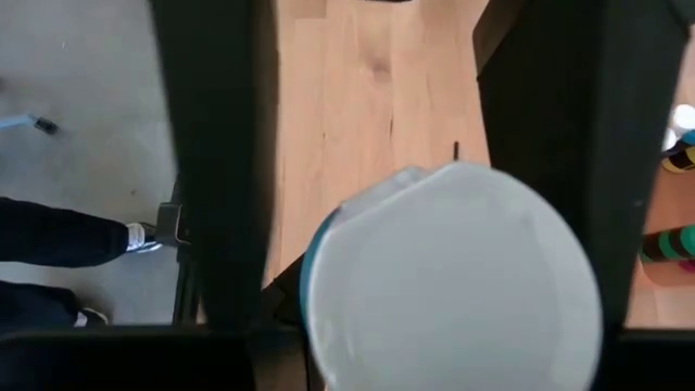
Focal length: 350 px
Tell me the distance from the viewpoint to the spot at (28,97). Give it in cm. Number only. 146.6
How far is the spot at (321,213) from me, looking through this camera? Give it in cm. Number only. 42.6
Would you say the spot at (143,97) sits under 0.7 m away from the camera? No.
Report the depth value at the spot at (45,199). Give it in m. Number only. 1.341
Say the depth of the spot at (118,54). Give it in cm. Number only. 151.1
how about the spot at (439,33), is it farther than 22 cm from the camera Yes.
